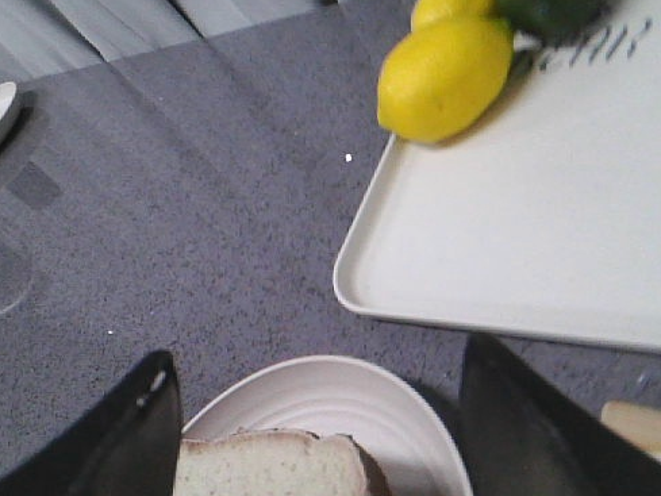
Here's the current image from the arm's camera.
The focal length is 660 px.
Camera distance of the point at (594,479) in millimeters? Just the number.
73
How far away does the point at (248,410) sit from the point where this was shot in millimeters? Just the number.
360
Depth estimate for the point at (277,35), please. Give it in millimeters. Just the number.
655
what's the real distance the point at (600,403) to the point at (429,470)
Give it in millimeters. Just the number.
76
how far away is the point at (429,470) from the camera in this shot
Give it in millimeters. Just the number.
290
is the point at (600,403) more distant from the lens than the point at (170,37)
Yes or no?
No
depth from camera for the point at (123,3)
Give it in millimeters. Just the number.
762
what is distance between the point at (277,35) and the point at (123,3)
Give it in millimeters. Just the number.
230
